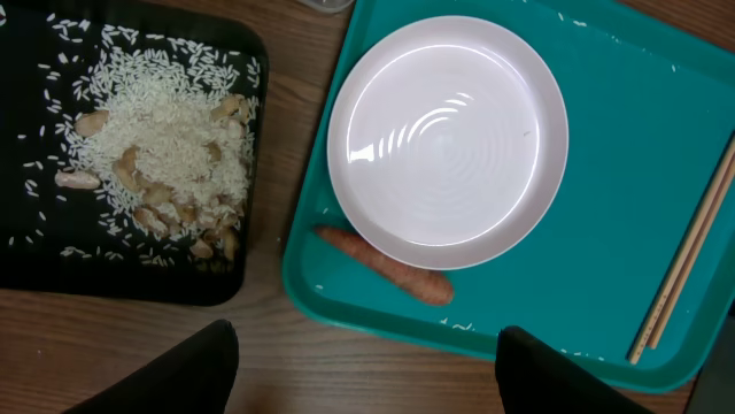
Determine whether the gripper lies to the right or left of the round pale pinkish-white plate at (448, 144) in image coordinates.
Left.
The carrot at (427, 285) is the target. Which way does the teal tray at (647, 79) have to move in the image to reach it, right or left?
Left.
Could the fingertips reach the black tray at (39, 270) by traveling at most 39 cm in a straight line?
Yes.
Relative to where the teal tray at (647, 79) is in the frame, is the carrot at (427, 285) up or down?
Down.
To head to the carrot at (427, 285), should the round pale pinkish-white plate at (448, 144) move down or up in the image?
Down.
